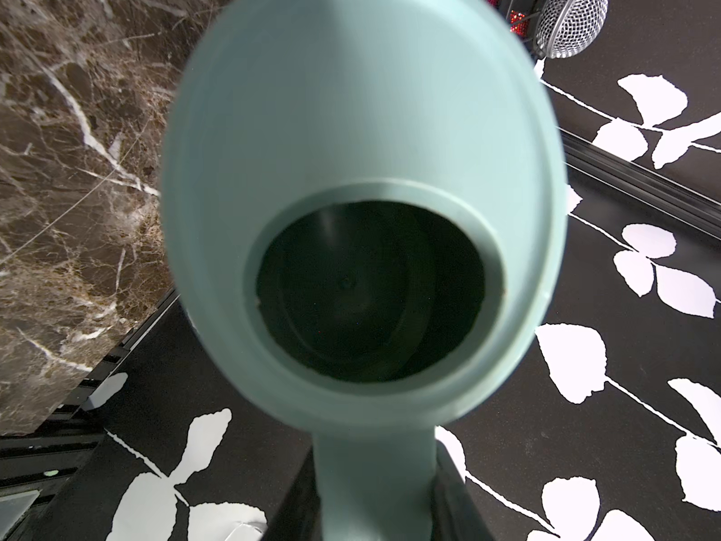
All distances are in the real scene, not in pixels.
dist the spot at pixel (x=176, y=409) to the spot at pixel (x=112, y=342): 12 cm
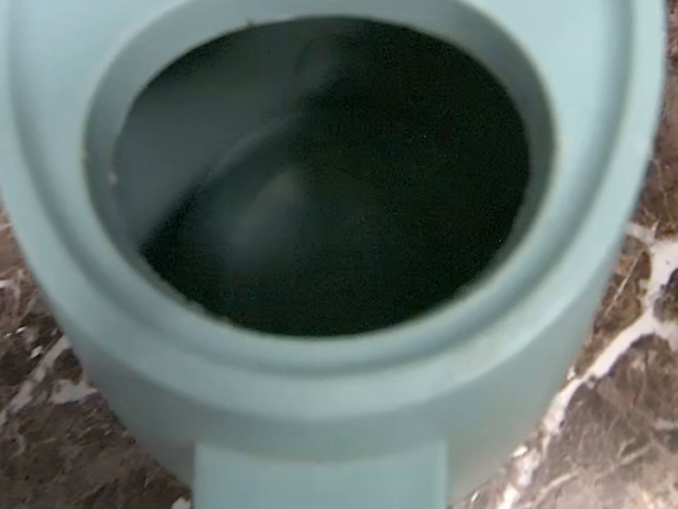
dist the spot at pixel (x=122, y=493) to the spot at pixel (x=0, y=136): 20 cm
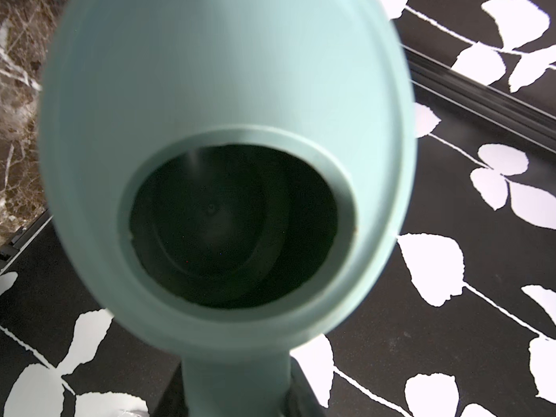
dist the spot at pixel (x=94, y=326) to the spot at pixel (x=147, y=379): 10 cm
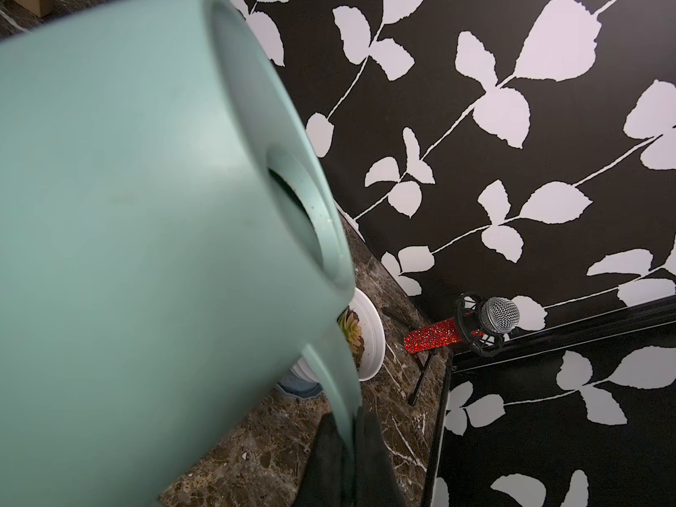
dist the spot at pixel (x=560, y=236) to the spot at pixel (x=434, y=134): 30 cm
